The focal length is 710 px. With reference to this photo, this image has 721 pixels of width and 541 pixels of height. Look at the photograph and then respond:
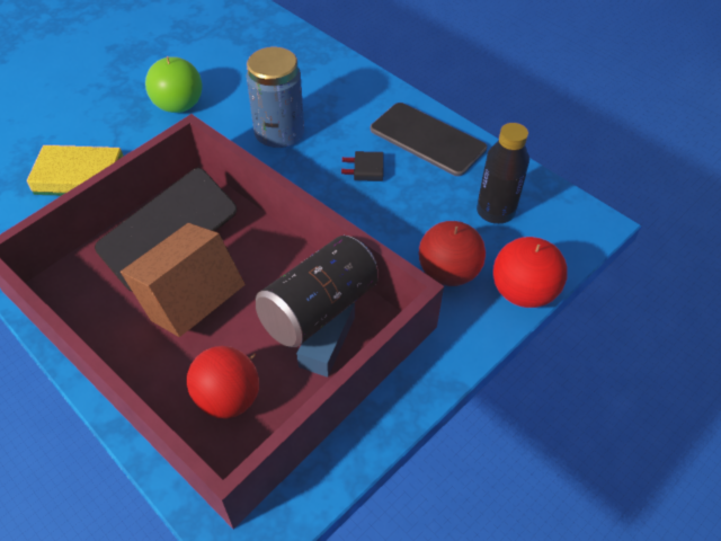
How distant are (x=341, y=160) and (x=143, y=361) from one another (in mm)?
365

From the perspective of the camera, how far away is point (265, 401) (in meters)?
0.726

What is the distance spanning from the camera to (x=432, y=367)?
757 mm

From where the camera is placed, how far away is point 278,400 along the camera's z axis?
727mm

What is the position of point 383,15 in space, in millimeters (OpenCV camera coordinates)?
(74, -824, 2308)

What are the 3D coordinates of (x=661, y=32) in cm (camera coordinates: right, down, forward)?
(94.0, -74.4, 225.7)

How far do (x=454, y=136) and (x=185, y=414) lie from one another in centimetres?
51.0

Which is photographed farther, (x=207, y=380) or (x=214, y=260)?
(x=214, y=260)

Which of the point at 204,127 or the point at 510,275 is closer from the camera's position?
the point at 510,275

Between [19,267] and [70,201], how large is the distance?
94mm

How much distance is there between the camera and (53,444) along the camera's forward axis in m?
1.394

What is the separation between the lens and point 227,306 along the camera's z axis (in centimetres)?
79.9

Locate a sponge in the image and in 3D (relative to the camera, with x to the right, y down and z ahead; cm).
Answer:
(68, 167), at (-37.3, -13.2, 90.0)

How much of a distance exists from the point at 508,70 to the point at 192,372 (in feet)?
5.645

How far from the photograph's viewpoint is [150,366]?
749 mm

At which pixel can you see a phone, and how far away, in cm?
(429, 139), 96.3 cm

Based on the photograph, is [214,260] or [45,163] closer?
[214,260]

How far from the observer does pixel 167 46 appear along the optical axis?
110.0 cm

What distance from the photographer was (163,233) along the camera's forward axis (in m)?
0.825

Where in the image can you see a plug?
(365, 166)

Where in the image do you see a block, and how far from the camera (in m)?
[326, 344], 0.736 m
